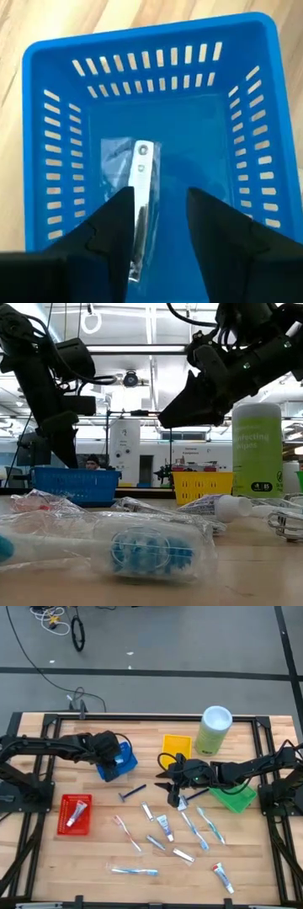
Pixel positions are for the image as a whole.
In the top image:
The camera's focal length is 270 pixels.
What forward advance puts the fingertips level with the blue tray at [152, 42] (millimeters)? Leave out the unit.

35

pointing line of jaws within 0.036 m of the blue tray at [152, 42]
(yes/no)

no

